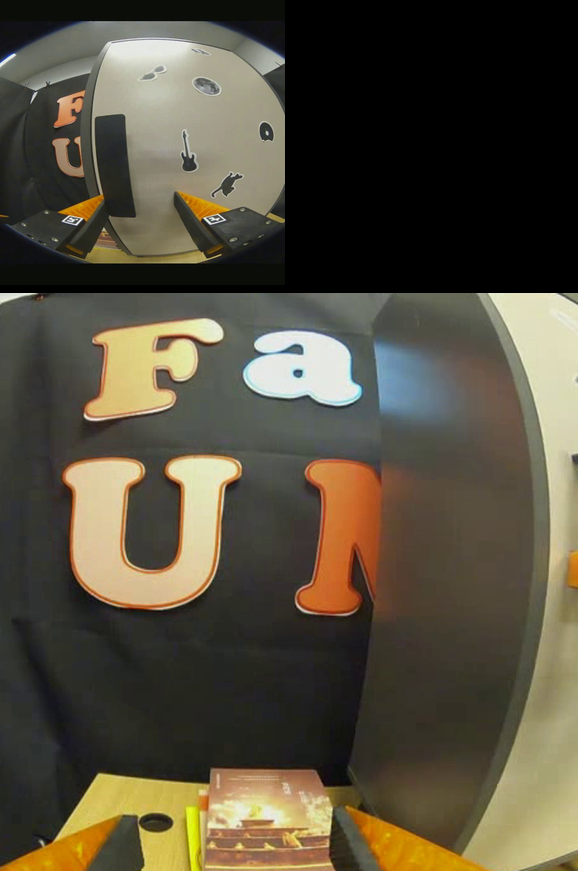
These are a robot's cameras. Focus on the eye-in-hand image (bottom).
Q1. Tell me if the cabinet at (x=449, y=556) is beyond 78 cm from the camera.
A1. No.

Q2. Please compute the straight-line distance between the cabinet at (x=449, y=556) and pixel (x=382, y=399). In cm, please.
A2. 35.2 cm.

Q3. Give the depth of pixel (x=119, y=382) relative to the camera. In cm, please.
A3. 69.3 cm.

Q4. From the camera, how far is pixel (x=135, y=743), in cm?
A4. 68.8 cm.

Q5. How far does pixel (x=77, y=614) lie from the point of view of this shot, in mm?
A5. 688 mm.

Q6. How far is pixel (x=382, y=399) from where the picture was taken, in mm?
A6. 566 mm.

